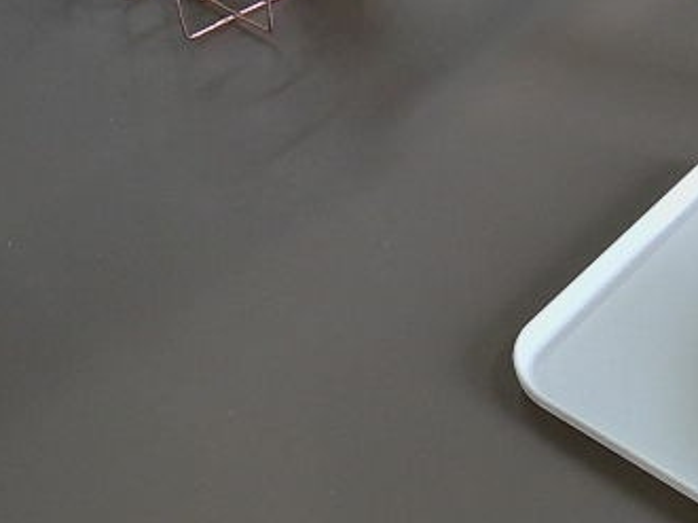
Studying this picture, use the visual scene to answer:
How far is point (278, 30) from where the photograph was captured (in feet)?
2.374

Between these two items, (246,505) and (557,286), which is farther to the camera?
(557,286)

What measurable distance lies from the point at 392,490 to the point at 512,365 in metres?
0.092

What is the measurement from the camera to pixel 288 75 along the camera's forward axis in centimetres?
68.2

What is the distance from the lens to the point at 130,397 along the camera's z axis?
0.489m

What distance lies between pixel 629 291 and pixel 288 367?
0.180 m

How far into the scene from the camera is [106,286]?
1.798 feet

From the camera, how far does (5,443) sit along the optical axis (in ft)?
1.561

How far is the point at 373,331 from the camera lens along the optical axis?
0.504 metres

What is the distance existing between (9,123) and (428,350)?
0.351m

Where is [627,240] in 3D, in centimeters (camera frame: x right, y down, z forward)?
(14.7, -1.1, 51.9)

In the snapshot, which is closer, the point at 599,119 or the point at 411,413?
the point at 411,413

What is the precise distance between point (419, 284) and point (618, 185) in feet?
0.448

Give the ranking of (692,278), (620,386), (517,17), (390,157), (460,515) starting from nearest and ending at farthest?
(460,515)
(620,386)
(692,278)
(390,157)
(517,17)

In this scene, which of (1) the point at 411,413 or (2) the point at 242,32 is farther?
(2) the point at 242,32

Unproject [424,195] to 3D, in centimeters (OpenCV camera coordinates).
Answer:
(4.4, -3.8, 57.7)

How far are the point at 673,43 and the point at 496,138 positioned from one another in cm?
15.4

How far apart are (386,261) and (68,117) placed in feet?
0.863

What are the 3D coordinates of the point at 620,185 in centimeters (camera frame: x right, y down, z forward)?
(15.6, -4.3, 56.7)

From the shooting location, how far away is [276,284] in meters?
0.536

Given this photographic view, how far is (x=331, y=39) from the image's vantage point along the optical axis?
70.7cm

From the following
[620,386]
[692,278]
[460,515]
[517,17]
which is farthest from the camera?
[517,17]

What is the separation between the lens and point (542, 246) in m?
0.537
